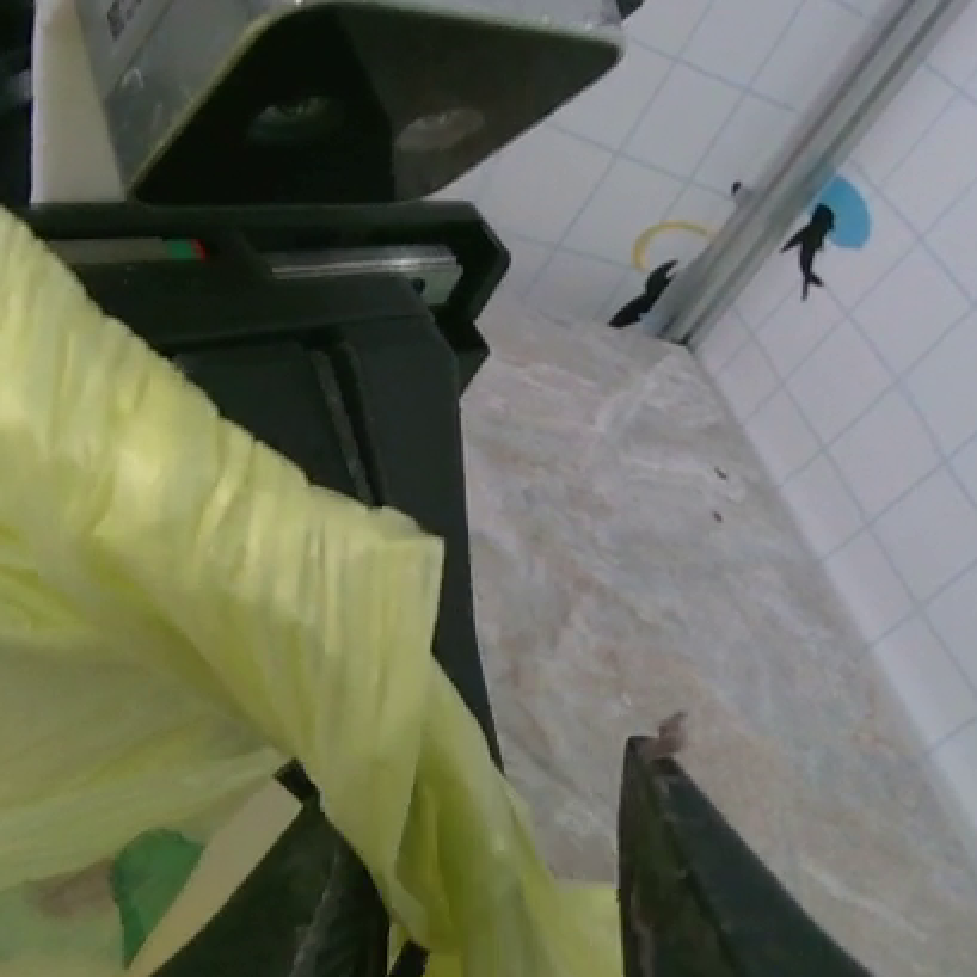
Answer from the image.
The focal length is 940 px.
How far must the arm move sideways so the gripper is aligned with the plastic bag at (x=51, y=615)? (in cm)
left 4.4

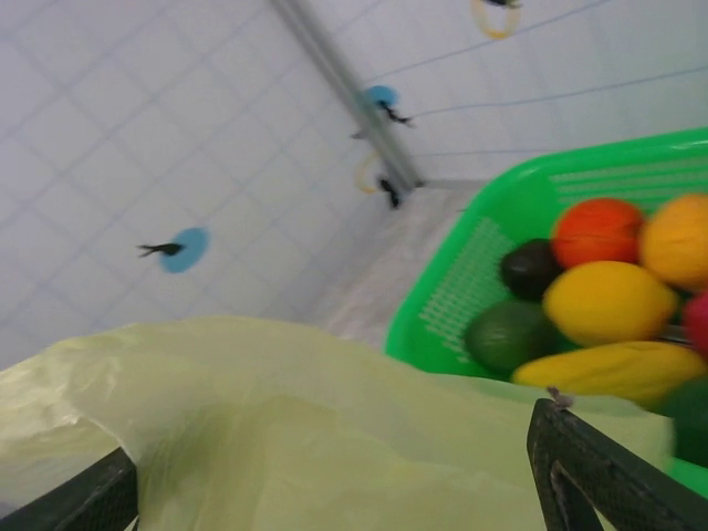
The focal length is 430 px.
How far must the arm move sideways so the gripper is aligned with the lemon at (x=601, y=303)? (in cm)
right 17.5

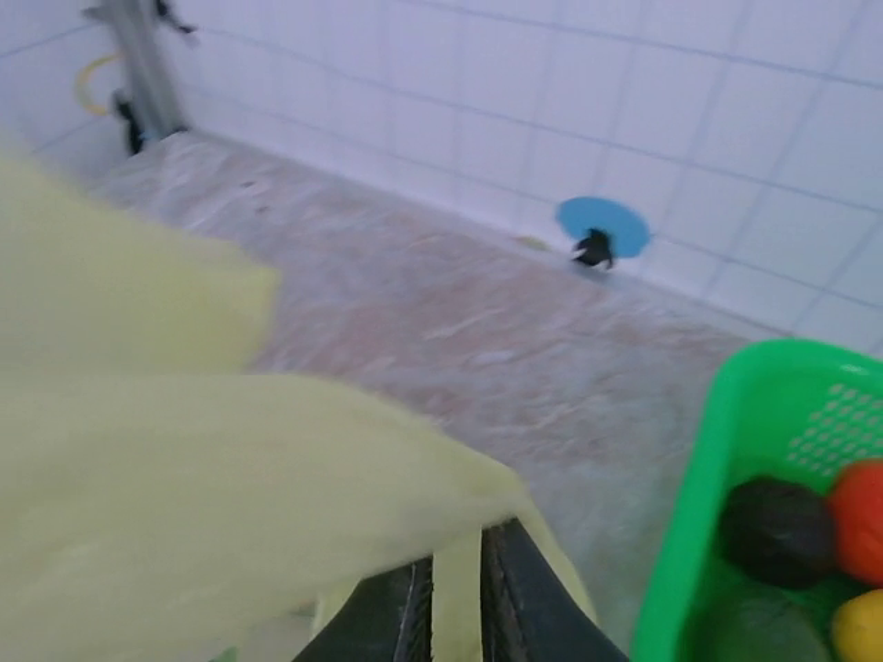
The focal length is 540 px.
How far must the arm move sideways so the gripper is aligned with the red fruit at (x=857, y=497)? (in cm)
right 22.3

